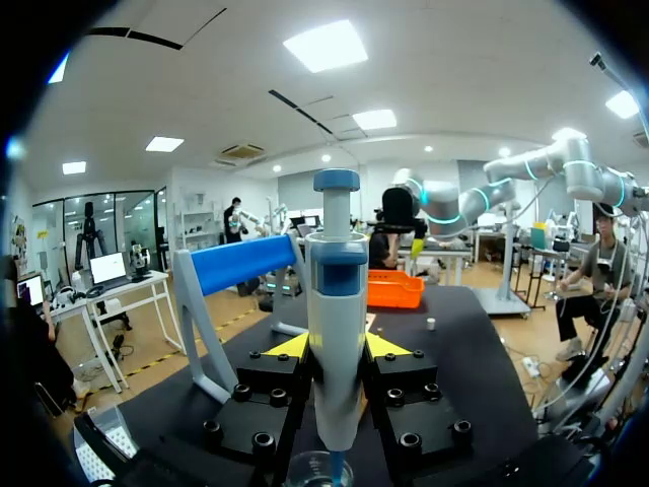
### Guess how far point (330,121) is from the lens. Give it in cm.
293.6 centimetres.

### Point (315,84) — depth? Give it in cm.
188.5 centimetres.

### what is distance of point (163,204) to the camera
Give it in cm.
409.7 centimetres.

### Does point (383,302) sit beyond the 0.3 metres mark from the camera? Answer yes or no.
Yes.

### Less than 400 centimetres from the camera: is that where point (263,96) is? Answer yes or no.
Yes.

